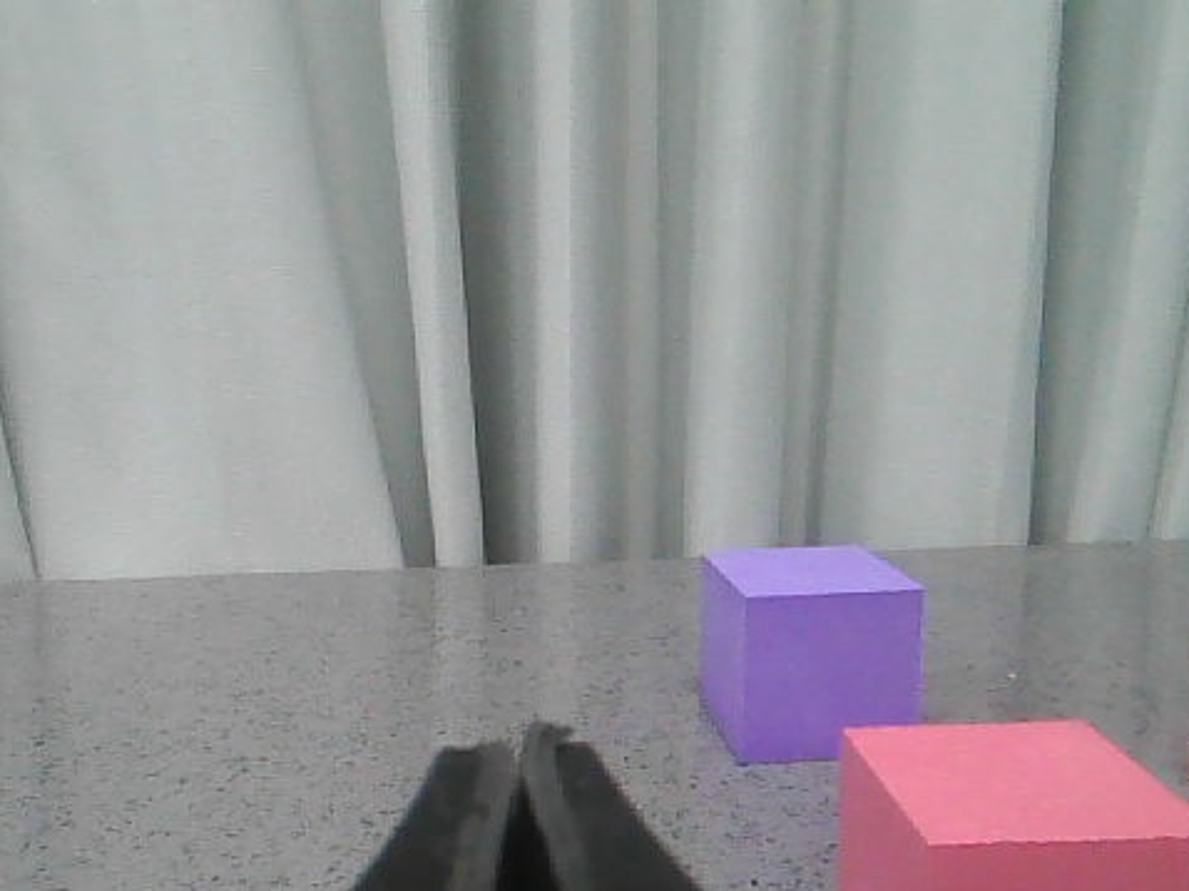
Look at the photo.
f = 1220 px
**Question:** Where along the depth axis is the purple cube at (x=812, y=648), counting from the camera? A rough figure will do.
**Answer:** Relative to the camera, the purple cube at (x=812, y=648) sits at a depth of 41 cm.

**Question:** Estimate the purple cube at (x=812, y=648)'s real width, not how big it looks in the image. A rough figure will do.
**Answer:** A gripper closing on the purple cube at (x=812, y=648) needs an opening of about 8 cm.

